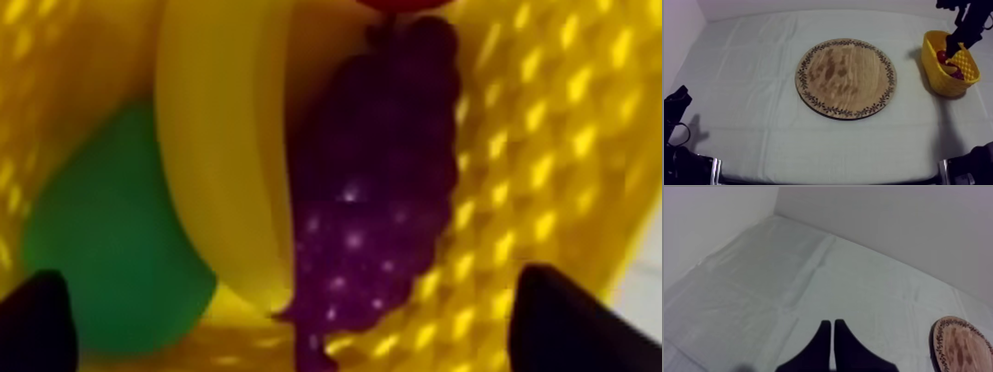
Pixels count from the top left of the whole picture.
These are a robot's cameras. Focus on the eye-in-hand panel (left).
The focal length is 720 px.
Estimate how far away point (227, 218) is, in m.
0.185
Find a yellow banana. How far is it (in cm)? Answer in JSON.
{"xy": [223, 91], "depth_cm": 17.4}
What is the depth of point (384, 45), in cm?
22.9
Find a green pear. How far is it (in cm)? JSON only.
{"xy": [107, 240], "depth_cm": 19.9}
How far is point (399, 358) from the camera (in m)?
0.239
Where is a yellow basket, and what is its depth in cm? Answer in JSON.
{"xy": [605, 65], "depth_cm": 20.1}
